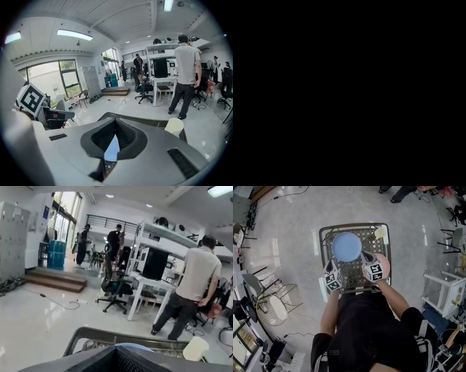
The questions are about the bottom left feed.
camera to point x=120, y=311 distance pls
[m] 1.87 m.
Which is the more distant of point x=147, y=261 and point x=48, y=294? Point x=48, y=294.
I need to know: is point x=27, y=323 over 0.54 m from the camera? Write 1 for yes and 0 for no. 1
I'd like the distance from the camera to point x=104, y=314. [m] 1.64 m.
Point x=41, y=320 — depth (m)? 1.12 m.
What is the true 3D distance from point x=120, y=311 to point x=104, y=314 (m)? 0.37 m.
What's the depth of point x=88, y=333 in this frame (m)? 0.37 m.
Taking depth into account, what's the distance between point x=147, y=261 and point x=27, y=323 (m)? 1.88 m.
